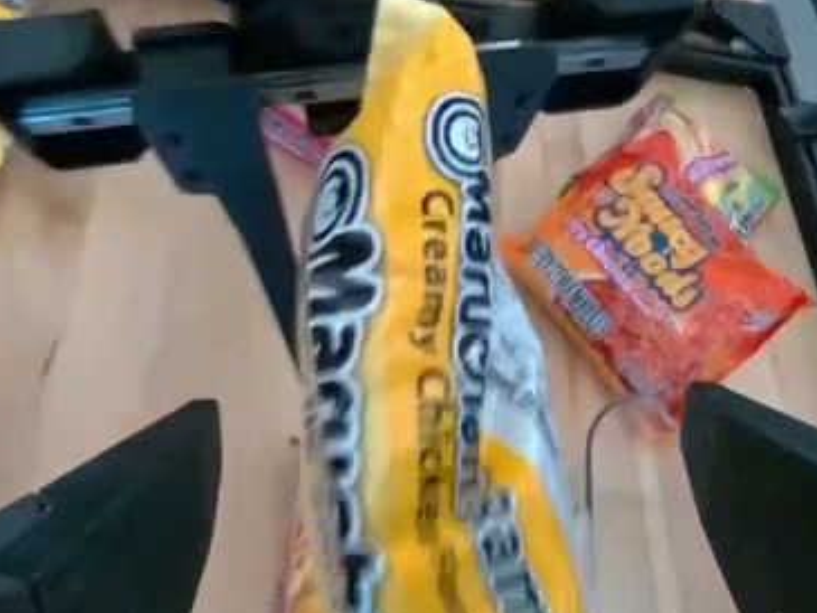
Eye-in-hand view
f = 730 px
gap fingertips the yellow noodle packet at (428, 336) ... 1.8 cm
